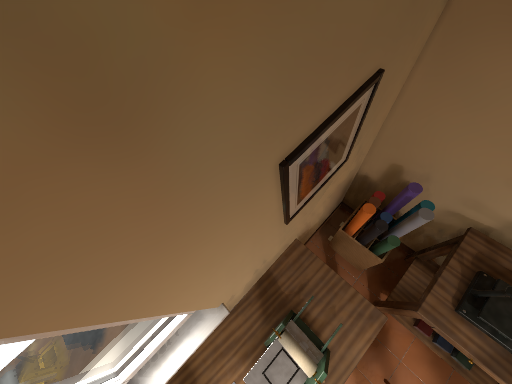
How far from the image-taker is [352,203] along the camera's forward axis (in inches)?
86.94

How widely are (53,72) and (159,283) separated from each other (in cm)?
45.0

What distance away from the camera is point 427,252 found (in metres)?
1.703

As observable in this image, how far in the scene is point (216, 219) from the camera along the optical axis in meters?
0.488

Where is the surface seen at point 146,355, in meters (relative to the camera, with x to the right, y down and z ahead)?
(-0.505, 0.754, 0.921)

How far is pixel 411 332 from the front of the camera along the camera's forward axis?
1.622 meters

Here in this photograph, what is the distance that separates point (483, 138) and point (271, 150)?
1.181 meters

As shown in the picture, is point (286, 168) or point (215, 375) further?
point (215, 375)

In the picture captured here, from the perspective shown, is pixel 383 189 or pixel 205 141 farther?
pixel 383 189

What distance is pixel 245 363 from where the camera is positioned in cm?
118.5

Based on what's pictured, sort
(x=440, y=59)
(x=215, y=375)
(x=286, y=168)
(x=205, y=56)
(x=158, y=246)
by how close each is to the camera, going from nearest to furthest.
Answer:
(x=205, y=56), (x=158, y=246), (x=286, y=168), (x=440, y=59), (x=215, y=375)

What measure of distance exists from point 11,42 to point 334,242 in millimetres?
2195

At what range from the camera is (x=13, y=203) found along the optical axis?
191 millimetres

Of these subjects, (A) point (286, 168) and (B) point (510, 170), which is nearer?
(A) point (286, 168)

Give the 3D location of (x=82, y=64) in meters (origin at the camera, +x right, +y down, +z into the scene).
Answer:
(-0.147, -0.108, 0.169)

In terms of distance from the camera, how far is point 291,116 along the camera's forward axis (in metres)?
0.453

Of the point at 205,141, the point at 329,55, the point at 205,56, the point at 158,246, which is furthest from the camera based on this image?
the point at 329,55

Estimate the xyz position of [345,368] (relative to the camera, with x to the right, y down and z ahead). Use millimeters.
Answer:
(496, 978, 1107)

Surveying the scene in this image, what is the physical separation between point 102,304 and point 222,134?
38.5cm

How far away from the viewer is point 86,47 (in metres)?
0.165

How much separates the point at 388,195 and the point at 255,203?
159.1 centimetres

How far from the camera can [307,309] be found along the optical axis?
1.261 metres

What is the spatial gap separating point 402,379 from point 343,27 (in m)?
2.496
